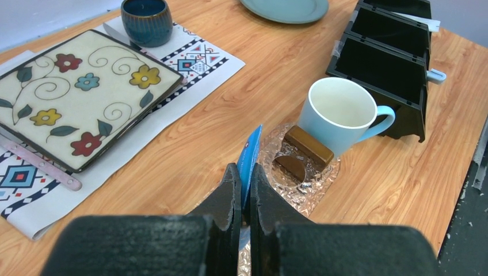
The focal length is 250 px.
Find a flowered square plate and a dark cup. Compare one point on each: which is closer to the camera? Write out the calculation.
Flowered square plate: at (78, 94), depth ≈ 37.1 cm
Dark cup: at (148, 23), depth ≈ 42.5 cm
Compare the depths: 37.1 < 42.5
Answer: flowered square plate
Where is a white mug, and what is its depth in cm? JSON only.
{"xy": [341, 111], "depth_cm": 33.9}
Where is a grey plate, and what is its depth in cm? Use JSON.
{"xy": [292, 11], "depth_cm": 58.0}
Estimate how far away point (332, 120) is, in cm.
35.4
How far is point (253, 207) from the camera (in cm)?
8.5
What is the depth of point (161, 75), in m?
0.406
